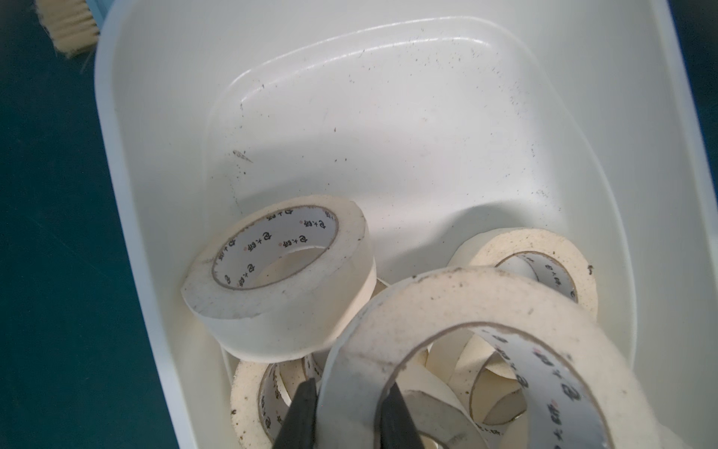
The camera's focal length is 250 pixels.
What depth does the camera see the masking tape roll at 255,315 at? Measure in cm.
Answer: 12.1 centimeters
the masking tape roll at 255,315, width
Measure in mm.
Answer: 99 millimeters
